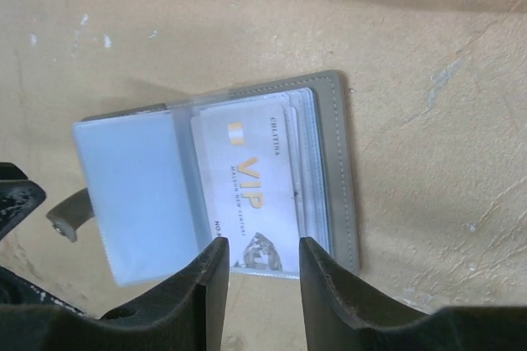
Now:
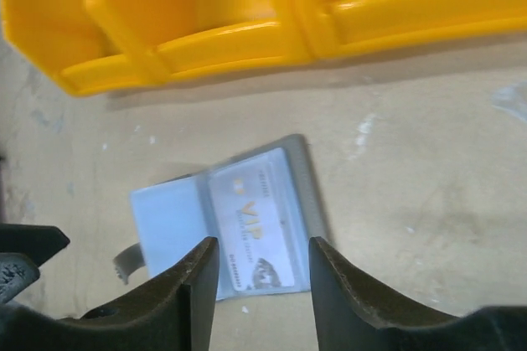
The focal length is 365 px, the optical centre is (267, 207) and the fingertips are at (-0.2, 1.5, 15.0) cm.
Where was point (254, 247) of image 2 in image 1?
[250, 218]
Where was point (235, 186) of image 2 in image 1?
[230, 132]
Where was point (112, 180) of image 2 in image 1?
[47, 91]
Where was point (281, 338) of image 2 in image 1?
[270, 319]
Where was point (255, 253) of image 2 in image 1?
[251, 225]
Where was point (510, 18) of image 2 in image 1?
out of view
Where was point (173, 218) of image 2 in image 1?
[139, 163]
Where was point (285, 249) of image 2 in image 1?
[294, 227]
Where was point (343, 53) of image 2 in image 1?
out of view
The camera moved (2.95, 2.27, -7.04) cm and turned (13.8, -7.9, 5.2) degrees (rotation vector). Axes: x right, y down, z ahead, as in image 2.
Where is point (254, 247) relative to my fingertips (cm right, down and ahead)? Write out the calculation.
Same point in image 1: (250, 218)
Lens distortion: small
Corrected for the turn = (250, 218) rotated by (-13.8, 7.9, -5.2) degrees = (306, 308)
Shift in y = 308 - 247 = 61 px
Pixels from centre = 308 - 207 = 101 px
Depth = (focal length * move down - pixels from centre * move ahead) / shift = (365 * 2.27 - 101 * (-7.04)) / 61 = (828.55 - (-711.04)) / 61 = 1539.59 / 61 = 25.2 cm
Right of the camera = (x - centre x) * depth / focal length = (254 - 267) * 25.2 / 365 = -0.9 cm
Down from the camera = (y - centre y) * depth / focal length = (247 - 207) * 25.2 / 365 = 2.8 cm
Offset = (right, down, depth) - fingertips = (-0.9, 2.8, 25.2) - (-0.2, 1.5, 15.0) = (-0.7, 1.3, 10.2) cm
Between the fingers? no
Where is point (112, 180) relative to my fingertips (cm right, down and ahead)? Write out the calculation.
Same point in image 1: (47, 91)
Lens distortion: small
Corrected for the turn = (47, 91) rotated by (-13.8, 7.9, -5.2) degrees = (113, 203)
Shift in y = 203 - 180 = 23 px
Pixels from centre = 203 - 207 = -4 px
Depth = (focal length * move down - pixels from centre * move ahead) / shift = (365 * 2.27 - (-4) * (-7.04)) / 23 = (828.55 - 28.16) / 23 = 800.39 / 23 = 34.8 cm
Right of the camera = (x - centre x) * depth / focal length = (112 - 267) * 34.8 / 365 = -14.8 cm
Down from the camera = (y - centre y) * depth / focal length = (180 - 207) * 34.8 / 365 = -2.6 cm
Offset = (right, down, depth) - fingertips = (-14.8, -2.6, 34.8) - (-0.2, 1.5, 15.0) = (-14.6, -4.1, 19.8) cm
Between the fingers? no
